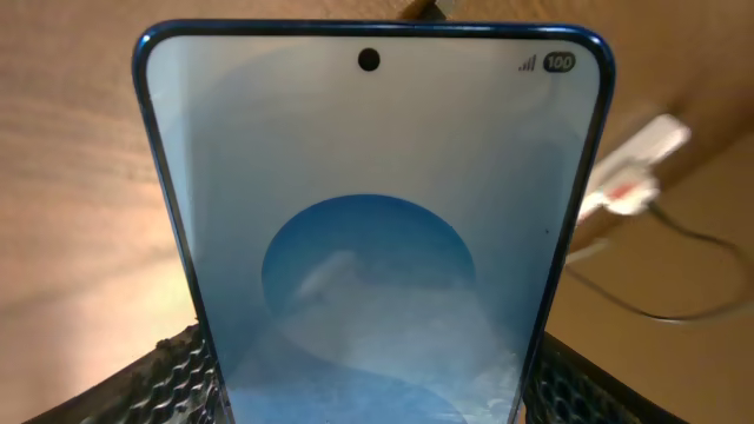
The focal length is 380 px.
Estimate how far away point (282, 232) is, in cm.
7.2
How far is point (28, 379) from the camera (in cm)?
25.7
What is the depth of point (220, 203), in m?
0.069
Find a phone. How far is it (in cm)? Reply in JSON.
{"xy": [375, 146], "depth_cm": 6.4}
